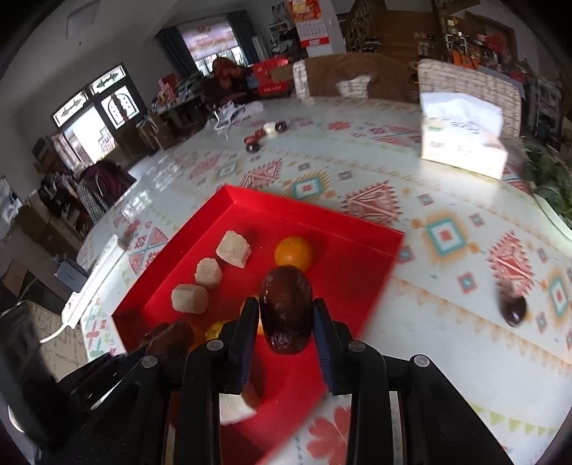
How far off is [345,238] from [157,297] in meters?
0.231

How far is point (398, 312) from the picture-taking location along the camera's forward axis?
0.510ft

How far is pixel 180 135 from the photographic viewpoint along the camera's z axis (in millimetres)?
3453

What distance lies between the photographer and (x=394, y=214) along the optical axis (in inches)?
8.46

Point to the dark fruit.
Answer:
(514, 310)

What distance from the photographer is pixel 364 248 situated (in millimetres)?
198

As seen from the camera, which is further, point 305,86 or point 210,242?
point 305,86

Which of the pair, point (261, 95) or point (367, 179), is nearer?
point (367, 179)

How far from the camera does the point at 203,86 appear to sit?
2507 mm

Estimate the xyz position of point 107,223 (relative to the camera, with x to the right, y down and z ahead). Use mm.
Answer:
(-488, -65, 467)

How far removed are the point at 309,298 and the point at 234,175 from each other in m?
0.310

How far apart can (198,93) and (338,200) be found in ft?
11.690

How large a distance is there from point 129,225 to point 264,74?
8.478 feet

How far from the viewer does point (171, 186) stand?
435 mm

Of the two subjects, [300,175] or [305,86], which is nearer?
[300,175]

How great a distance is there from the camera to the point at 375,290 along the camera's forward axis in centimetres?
17.1

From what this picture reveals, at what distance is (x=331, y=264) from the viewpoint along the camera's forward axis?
0.654 ft

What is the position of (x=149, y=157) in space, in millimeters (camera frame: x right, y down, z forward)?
(-2742, -1855, 3654)
